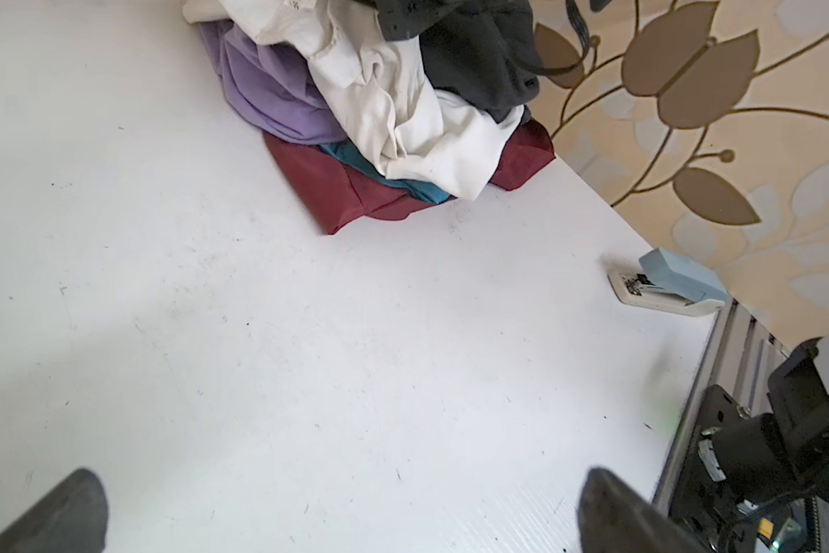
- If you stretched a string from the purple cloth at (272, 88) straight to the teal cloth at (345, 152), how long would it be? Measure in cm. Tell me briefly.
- Straight line: 8.9cm.
